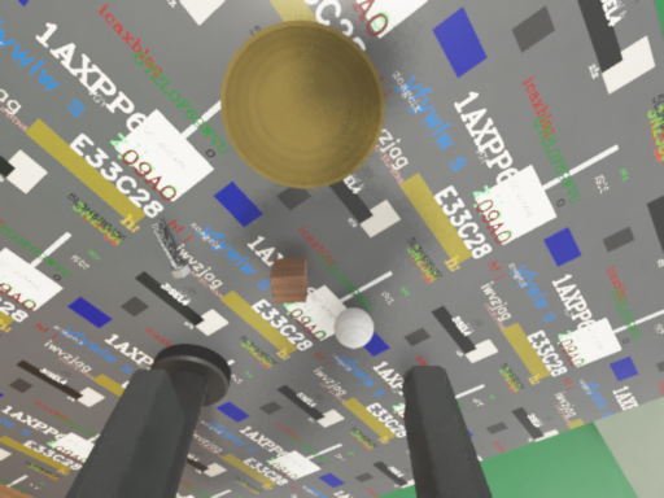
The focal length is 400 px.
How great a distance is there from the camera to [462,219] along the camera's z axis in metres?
0.362

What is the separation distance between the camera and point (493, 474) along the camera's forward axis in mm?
2273

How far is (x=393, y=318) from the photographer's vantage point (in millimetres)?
429

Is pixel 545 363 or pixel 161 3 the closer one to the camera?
pixel 161 3

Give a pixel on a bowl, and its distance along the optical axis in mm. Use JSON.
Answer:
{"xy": [302, 104], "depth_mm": 302}

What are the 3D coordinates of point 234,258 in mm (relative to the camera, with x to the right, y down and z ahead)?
(-93, 9, 385)

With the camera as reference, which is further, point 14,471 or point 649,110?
point 14,471

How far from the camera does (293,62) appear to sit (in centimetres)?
28.6

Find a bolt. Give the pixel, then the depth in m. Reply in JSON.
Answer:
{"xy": [170, 250], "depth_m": 0.366}

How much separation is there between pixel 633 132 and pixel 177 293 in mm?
427

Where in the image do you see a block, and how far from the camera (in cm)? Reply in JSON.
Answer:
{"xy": [289, 280], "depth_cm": 36.1}

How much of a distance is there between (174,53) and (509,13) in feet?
0.763

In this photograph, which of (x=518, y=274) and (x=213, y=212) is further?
(x=518, y=274)

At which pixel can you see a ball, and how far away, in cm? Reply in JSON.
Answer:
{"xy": [353, 327], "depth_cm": 38.9}

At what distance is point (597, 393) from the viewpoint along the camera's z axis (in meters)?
0.500

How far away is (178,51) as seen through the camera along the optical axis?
0.937 ft

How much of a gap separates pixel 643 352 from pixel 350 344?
1.123 ft

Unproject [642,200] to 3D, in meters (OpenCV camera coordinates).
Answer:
(0.270, -0.042, 0.352)

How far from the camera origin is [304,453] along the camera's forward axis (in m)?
0.573

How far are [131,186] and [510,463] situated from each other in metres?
2.513

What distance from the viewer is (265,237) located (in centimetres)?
37.2
